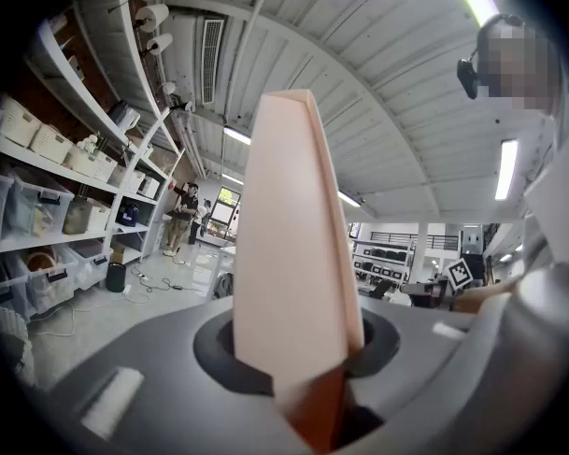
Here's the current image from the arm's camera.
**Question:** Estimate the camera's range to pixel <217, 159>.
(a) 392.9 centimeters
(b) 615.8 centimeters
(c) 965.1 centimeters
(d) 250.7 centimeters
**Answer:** a

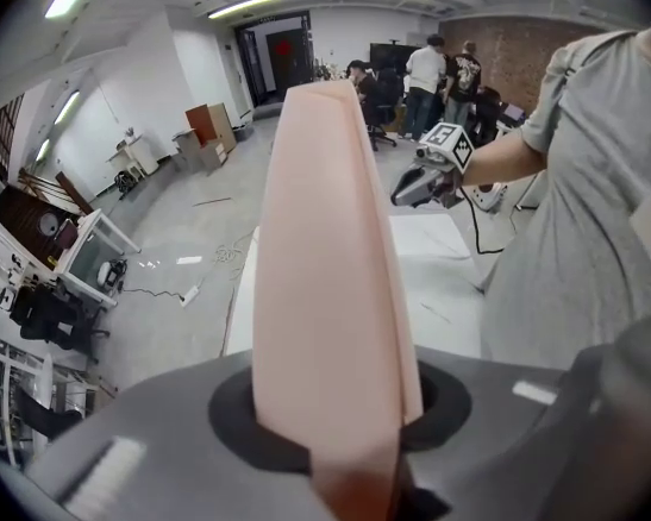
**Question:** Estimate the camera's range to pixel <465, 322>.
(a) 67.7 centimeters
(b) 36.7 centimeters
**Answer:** b

